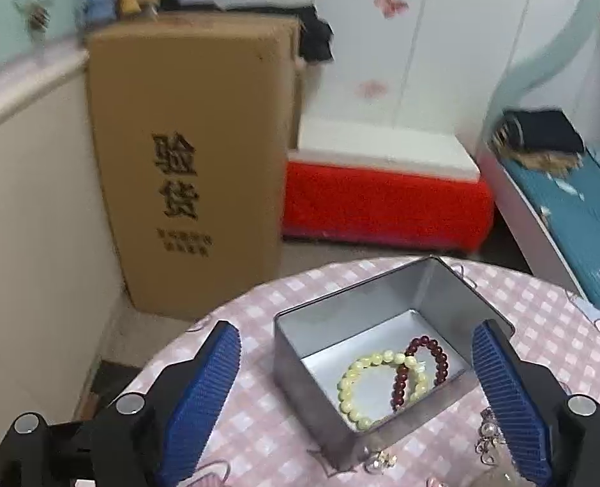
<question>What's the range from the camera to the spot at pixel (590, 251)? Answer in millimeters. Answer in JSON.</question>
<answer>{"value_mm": 900}</answer>
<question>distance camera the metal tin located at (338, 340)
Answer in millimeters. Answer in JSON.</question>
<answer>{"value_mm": 311}</answer>
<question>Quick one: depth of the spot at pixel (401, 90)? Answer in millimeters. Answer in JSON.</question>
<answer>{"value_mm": 1422}</answer>
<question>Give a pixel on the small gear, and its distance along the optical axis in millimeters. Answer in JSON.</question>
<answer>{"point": null, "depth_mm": null}</answer>
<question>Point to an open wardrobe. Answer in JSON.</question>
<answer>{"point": null}</answer>
